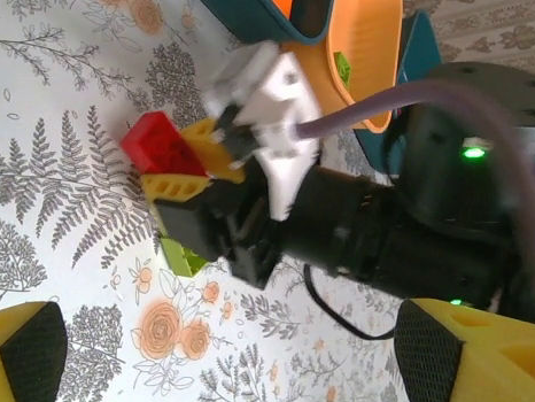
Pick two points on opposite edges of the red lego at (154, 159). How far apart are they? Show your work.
True span ≈ 3.5 cm
Endpoints: (139, 170), (182, 139)
Apparent span = √((182 - 139)² + (170 - 139)²) = 53 px
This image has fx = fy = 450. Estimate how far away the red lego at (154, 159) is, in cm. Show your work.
Depth = focal length × true span / apparent span = 450 × 3.5 / 53 = 29.7 cm
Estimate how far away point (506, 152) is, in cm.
14.8
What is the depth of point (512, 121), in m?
0.160
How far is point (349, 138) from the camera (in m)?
0.585
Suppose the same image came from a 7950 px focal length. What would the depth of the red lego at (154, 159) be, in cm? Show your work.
Depth = focal length × true span / apparent span = 7950 × 3.5 / 53 = 525.0 cm
